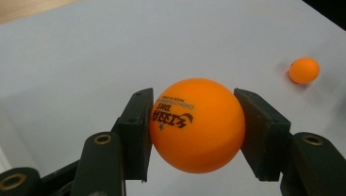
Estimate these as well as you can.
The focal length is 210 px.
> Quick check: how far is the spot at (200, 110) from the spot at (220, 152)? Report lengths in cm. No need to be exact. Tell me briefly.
From the spot at (200, 110) to the spot at (220, 152) it is 2 cm.
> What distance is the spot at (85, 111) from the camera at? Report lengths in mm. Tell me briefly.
The estimated depth of the spot at (85, 111) from the camera is 234 mm.
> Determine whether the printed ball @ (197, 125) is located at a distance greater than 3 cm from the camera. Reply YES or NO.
YES
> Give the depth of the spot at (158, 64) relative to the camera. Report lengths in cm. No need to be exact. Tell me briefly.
Along the camera's viewing axis, the spot at (158, 64) is 29 cm out.
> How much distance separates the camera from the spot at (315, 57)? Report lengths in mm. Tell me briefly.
The depth of the spot at (315, 57) is 374 mm.
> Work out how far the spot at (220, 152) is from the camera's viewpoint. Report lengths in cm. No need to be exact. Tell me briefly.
Looking through the camera, the spot at (220, 152) is about 8 cm away.
